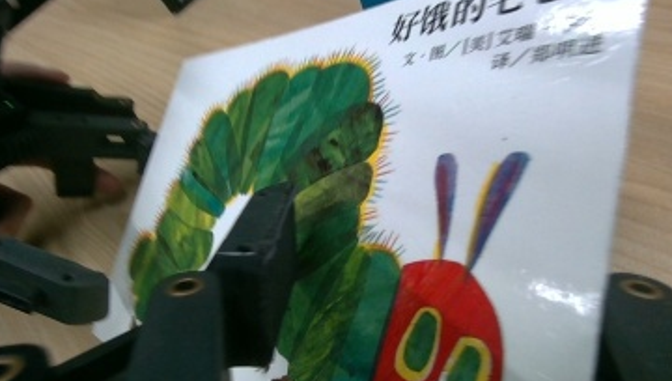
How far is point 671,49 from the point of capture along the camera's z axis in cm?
16.6

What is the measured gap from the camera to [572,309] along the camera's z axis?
0.201 ft

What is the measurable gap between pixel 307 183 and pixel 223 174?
52 mm

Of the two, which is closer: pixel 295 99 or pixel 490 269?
pixel 490 269

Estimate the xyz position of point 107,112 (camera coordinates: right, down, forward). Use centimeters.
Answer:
(-11.8, -4.0, 21.3)

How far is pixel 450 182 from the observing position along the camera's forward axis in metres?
0.080

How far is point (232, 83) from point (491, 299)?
132 millimetres

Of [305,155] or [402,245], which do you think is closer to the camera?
[402,245]

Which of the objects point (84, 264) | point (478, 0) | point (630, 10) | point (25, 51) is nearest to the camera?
point (630, 10)

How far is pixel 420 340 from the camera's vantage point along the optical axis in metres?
0.075

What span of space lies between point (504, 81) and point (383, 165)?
36 mm

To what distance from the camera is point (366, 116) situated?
9.7 cm

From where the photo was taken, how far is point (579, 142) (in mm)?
82

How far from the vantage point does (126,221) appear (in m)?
0.229

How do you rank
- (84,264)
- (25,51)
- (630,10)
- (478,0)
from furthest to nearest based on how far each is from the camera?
1. (25,51)
2. (84,264)
3. (478,0)
4. (630,10)

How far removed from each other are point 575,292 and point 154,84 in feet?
0.979

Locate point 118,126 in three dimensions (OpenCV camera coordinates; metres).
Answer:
(-0.108, -0.032, 0.205)

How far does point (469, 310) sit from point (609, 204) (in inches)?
1.13

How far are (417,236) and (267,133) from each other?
6.7 centimetres

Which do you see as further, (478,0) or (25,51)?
(25,51)

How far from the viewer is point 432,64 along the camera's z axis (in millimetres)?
90

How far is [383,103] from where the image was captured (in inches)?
3.72

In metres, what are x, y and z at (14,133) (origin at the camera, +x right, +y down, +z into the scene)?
(-0.144, -0.026, 0.185)
